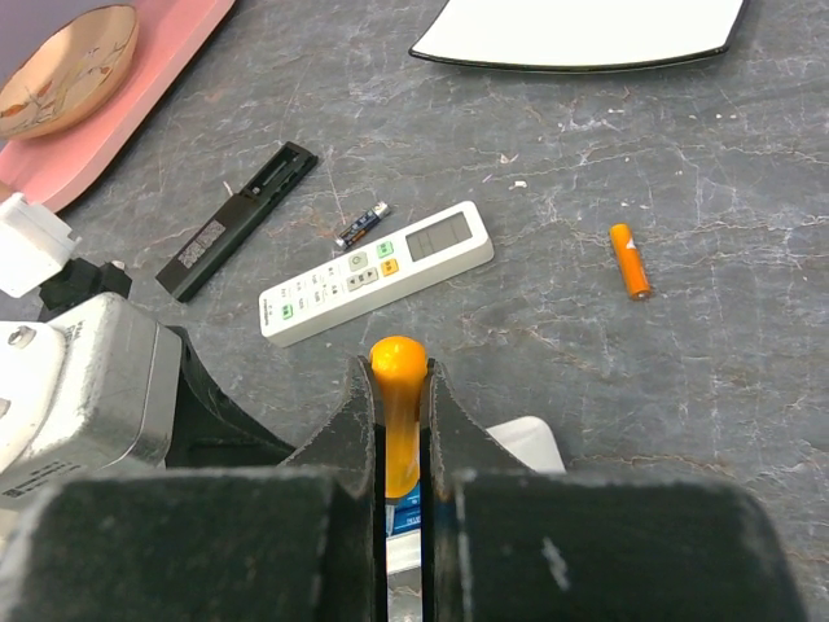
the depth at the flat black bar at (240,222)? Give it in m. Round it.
0.37
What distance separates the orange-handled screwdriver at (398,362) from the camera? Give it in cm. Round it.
13
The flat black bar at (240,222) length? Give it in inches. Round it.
6
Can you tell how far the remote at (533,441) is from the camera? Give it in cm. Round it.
22
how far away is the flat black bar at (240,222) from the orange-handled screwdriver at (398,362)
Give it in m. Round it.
0.29
